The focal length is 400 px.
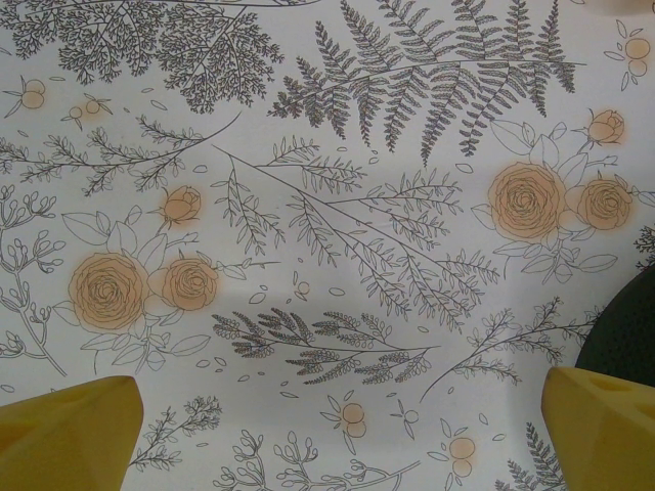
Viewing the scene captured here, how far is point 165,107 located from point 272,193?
2.76 inches

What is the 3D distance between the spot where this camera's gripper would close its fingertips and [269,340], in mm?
111

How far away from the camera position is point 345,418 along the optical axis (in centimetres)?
19.9

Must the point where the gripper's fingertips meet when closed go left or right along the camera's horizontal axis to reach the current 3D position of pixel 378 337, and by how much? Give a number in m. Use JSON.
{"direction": "right", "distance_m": 0.022}

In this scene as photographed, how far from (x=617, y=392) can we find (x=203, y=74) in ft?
0.685

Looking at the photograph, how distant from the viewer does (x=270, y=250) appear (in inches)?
7.89

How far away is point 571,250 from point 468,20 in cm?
13.0

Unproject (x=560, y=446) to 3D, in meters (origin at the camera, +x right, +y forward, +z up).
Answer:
(0.051, 0.087, -0.044)

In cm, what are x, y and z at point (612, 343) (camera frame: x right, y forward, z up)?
(13.8, 19.4, -4.8)

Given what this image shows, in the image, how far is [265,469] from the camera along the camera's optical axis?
198 millimetres

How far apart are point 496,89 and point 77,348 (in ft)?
0.821

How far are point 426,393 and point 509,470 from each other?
58 mm

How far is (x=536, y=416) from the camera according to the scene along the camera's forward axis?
201 millimetres

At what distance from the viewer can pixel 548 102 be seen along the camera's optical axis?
0.671 feet

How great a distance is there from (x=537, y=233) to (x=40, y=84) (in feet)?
0.867

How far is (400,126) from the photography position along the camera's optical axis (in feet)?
0.666

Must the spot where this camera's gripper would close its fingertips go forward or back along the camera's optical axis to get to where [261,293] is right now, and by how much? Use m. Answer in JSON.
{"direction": "forward", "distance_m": 0.106}

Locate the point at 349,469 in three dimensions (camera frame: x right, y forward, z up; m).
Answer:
(0.009, 0.199, -0.112)

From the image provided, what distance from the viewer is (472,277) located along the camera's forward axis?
0.202m

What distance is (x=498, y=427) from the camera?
7.89 inches

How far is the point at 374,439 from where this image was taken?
199mm

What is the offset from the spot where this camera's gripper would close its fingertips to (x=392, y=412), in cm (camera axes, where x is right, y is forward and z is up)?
(2.9, 10.6, -4.9)
